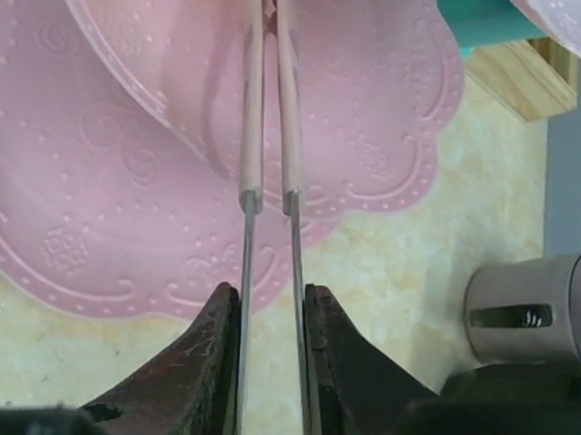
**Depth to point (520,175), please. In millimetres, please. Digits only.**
557

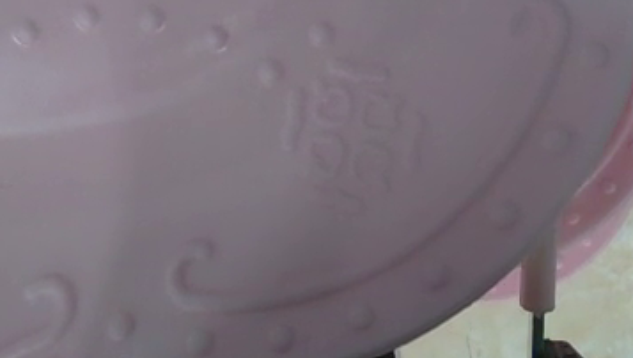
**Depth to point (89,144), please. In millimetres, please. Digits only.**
77

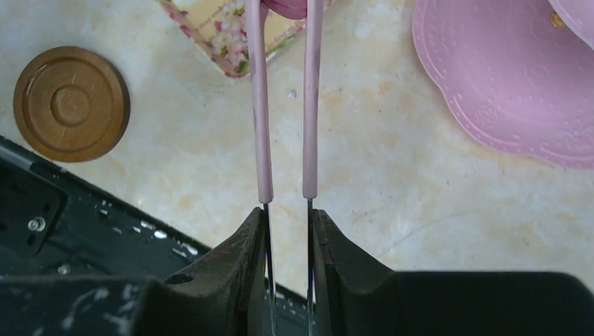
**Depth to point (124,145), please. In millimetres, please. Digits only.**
318

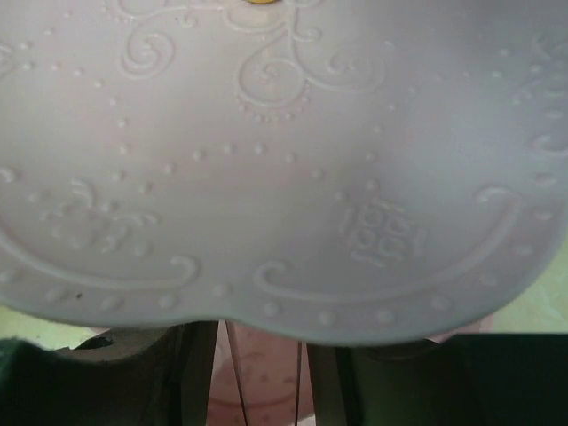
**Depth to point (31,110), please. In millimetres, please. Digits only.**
73

